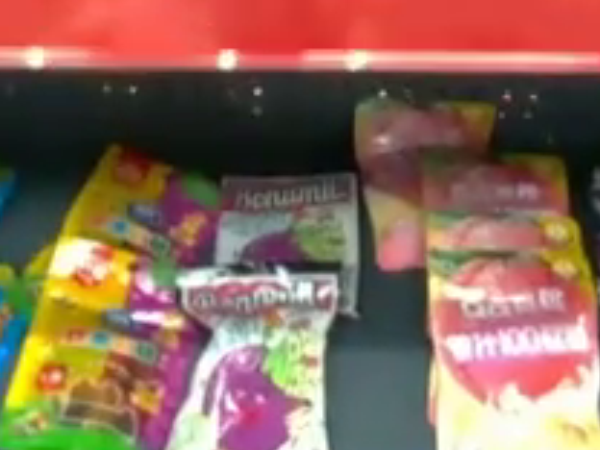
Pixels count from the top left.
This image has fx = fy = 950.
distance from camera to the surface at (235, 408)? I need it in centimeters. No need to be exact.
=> 61cm
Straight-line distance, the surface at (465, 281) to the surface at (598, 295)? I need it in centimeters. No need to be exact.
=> 11cm
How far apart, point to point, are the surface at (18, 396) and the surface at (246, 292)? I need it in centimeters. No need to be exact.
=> 16cm
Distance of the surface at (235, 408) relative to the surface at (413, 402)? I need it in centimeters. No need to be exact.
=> 12cm
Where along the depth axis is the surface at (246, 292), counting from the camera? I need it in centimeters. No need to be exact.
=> 65cm
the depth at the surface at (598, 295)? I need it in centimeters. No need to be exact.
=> 69cm
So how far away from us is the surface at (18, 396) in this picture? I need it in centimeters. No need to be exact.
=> 61cm
